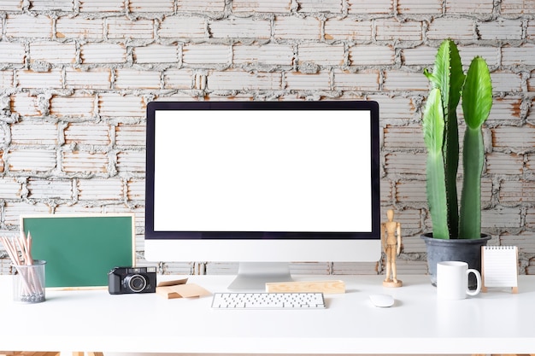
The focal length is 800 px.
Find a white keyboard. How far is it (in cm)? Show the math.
Pixel: (267, 300)
Endpoints: (212, 300), (324, 300)
Span in pixels = 324 - 212 = 112 px
Physical span ≈ 28.2 cm
Distance = focal length · physical span / span in pixels = 800 · 28.2 / 112 = 201.4 cm
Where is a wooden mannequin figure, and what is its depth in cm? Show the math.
Pixel: (390, 248)
Endpoints: (390, 209), (391, 286)
Span in pixels = √((391 - 390)² + (286 - 209)²) = 77 px
Physical span ≈ 21.5 cm
Distance = focal length · physical span / span in pixels = 800 · 21.5 / 77 = 223.4 cm
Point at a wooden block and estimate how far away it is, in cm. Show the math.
Pixel: (307, 287)
Endpoints: (266, 287), (344, 286)
Span in pixels = √((344 - 266)² + (287 - 286)²) = 78 px
Physical span ≈ 20.9 cm
Distance = focal length · physical span / span in pixels = 800 · 20.9 / 78 = 214.4 cm
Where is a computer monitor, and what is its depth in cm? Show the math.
Pixel: (262, 184)
Endpoints: (146, 186), (379, 183)
Span in pixels = √((379 - 146)² + (186 - 183)²) = 233 px
Physical span ≈ 63.7 cm
Distance = focal length · physical span / span in pixels = 800 · 63.7 / 233 = 218.7 cm
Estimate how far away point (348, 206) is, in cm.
217.0
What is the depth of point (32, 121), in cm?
248.3
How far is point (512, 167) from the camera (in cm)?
244.8
